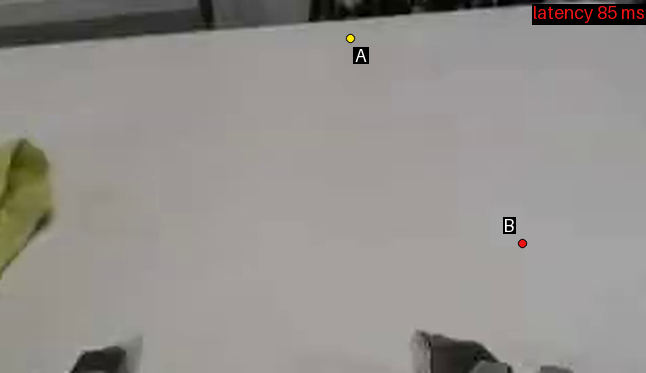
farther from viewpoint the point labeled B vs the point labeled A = The point labeled A
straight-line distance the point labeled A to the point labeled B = 321 mm
